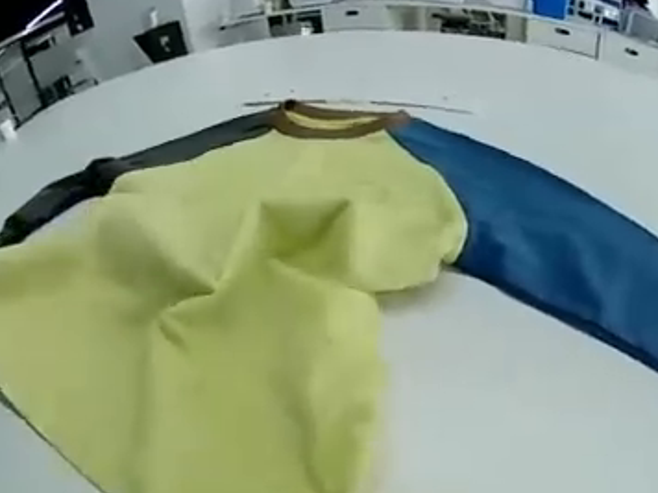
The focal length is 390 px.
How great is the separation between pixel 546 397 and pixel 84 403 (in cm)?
22.5

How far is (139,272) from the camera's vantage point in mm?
214

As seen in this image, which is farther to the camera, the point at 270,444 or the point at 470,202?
the point at 470,202

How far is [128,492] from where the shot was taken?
0.408 ft

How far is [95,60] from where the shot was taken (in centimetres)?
144.7

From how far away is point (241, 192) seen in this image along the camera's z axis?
29.3cm

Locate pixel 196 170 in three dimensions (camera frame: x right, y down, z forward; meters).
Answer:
(-0.121, -0.074, 0.345)

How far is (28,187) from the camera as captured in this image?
1.644 ft

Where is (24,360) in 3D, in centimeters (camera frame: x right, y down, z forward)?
(-19.6, 6.0, 18.7)

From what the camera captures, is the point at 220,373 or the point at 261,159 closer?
the point at 220,373

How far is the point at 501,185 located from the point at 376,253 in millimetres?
134

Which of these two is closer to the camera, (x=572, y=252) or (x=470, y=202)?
(x=572, y=252)

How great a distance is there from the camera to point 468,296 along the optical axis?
0.627 ft

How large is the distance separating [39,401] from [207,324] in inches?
4.60

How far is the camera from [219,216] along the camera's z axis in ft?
0.803

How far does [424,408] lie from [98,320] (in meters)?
0.190

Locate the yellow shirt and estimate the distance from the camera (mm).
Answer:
[215, 311], 185 mm

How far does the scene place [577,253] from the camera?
20.4 centimetres

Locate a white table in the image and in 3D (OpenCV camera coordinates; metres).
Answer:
[562,468], at (0.093, 0.082, 0.115)
